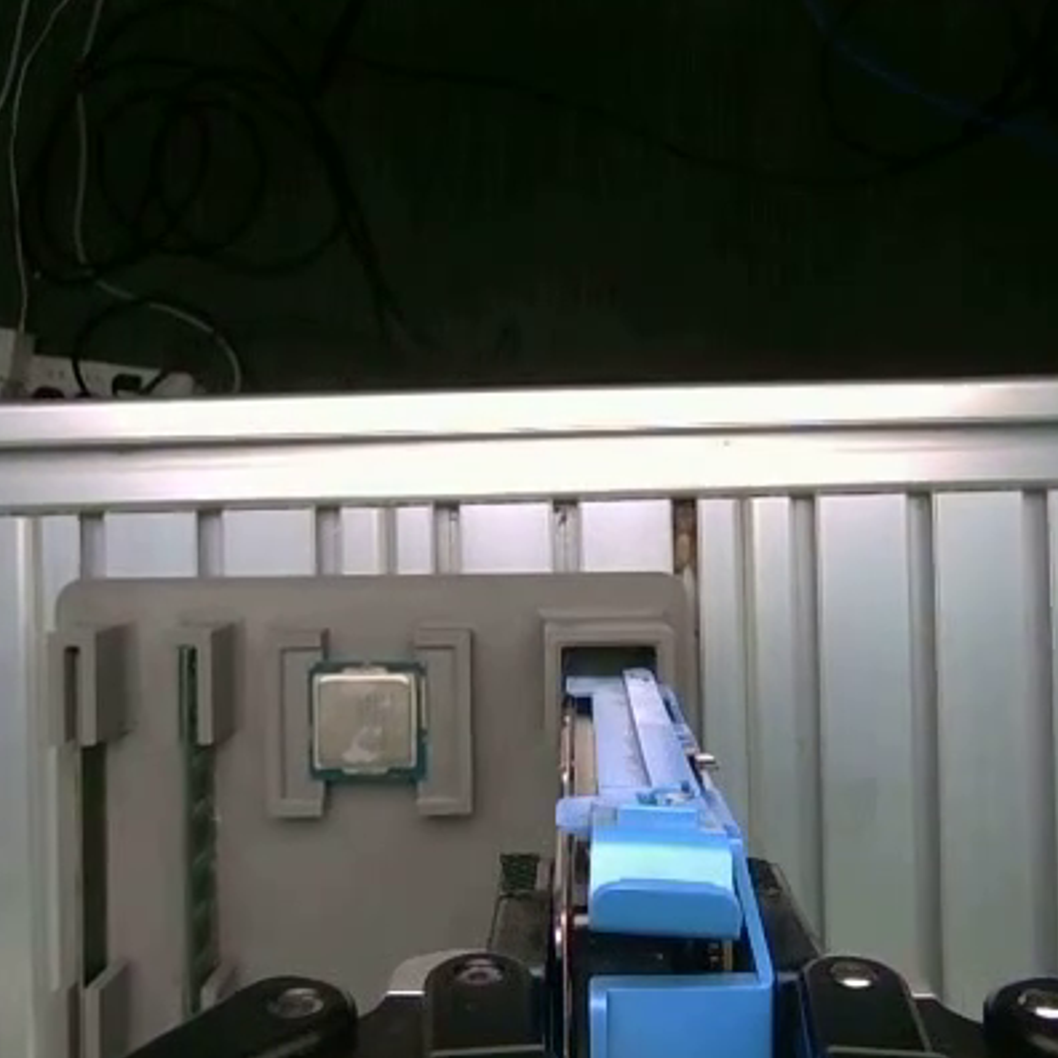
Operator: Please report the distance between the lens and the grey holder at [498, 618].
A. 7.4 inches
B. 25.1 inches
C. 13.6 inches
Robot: C
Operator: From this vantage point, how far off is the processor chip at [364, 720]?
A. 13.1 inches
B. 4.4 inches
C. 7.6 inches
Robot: A
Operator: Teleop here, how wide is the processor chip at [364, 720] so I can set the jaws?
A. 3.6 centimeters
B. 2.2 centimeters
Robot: A
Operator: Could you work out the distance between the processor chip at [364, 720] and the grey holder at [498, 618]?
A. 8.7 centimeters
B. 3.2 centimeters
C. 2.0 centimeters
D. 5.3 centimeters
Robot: D
